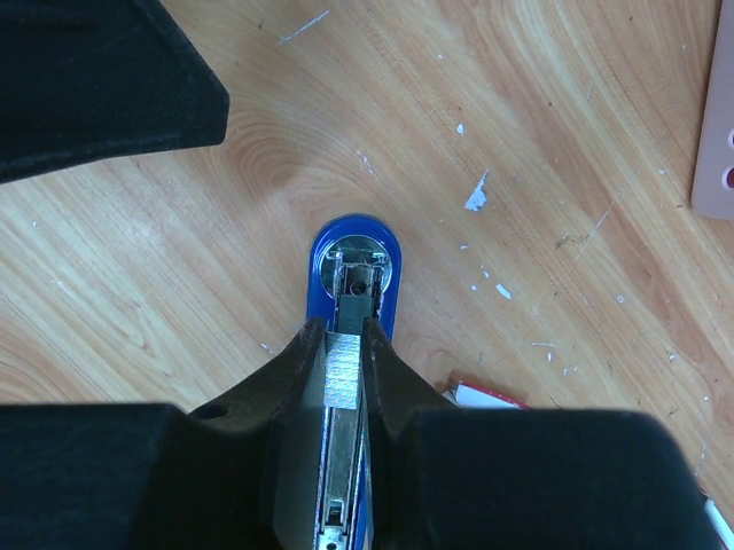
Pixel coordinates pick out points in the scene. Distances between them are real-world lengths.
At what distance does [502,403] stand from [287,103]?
153 millimetres

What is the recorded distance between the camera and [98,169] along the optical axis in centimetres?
17.0

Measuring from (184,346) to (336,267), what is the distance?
7.3 centimetres

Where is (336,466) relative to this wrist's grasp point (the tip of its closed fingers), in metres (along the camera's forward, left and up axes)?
(0.021, 0.004, -0.055)

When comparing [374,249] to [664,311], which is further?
[664,311]

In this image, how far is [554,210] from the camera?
0.614 ft

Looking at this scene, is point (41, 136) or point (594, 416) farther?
point (41, 136)

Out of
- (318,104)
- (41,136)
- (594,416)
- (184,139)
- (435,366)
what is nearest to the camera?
(594,416)

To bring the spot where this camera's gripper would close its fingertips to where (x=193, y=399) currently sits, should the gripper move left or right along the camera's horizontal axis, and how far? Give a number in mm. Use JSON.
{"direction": "left", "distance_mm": 66}

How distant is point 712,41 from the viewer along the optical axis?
0.179 metres

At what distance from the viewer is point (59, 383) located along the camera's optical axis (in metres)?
0.184

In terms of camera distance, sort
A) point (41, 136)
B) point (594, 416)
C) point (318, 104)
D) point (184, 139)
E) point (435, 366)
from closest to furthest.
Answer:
point (594, 416) → point (41, 136) → point (184, 139) → point (318, 104) → point (435, 366)

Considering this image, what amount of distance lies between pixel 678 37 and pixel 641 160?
49 millimetres

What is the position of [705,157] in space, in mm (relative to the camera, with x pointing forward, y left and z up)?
(179, -139, 47)

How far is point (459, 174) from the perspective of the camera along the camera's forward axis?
0.181m

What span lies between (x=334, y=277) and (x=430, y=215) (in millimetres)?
47

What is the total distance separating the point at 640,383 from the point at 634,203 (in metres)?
0.084

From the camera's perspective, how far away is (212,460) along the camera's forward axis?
0.145ft

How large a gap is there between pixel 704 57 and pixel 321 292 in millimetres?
182

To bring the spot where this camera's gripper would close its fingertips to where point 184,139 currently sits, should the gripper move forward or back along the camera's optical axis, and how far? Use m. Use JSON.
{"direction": "back", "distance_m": 0.054}

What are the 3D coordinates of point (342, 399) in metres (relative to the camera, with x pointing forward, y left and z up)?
(0.158, 0.008, -0.045)

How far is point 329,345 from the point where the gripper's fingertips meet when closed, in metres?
0.010

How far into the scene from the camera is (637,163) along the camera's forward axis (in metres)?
0.186

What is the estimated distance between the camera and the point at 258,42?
166mm

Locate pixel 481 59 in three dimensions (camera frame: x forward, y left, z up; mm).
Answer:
(173, -46, 84)

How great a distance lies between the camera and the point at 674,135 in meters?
0.185

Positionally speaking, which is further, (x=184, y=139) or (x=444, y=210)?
(x=444, y=210)
